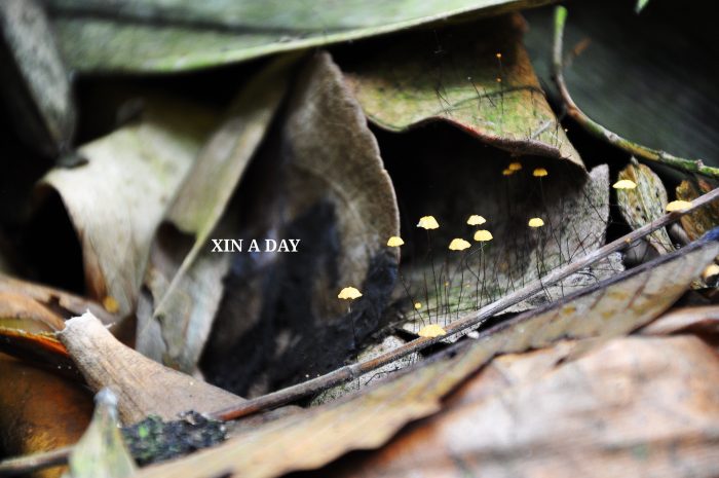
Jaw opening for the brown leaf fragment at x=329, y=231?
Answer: 3.3 centimeters.
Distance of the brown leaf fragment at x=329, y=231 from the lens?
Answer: 21.4 centimeters.
